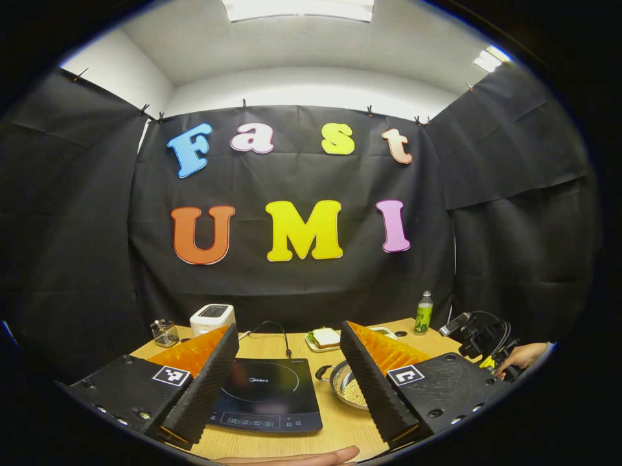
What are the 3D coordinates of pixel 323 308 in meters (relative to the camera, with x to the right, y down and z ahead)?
(0.061, 0.382, 0.869)

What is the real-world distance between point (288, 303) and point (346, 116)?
1219mm

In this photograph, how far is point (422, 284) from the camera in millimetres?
896

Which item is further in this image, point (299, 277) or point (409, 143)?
point (409, 143)

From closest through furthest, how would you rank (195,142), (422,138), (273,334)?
(273,334)
(195,142)
(422,138)

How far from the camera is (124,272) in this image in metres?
0.638

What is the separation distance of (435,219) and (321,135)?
0.807 metres

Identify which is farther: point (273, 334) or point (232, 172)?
point (232, 172)

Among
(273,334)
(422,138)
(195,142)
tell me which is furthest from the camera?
(422,138)

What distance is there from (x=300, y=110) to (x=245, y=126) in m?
0.353

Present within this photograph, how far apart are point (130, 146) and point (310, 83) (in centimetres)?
161.7

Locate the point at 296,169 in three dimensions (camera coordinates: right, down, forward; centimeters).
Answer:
(-6.7, -34.9, 96.2)

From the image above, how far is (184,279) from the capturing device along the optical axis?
0.779m

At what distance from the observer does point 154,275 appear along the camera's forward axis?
0.742m

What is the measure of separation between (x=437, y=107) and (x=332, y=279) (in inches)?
78.58

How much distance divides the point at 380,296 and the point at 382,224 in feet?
1.265

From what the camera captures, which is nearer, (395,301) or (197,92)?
(395,301)

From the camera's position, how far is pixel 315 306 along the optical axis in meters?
0.865

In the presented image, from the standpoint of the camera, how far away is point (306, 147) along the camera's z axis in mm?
1001

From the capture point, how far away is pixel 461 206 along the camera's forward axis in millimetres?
889

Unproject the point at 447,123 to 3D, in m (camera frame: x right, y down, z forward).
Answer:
(0.913, -0.804, 0.948)

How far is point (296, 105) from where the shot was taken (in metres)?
1.050

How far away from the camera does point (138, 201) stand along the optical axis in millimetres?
766
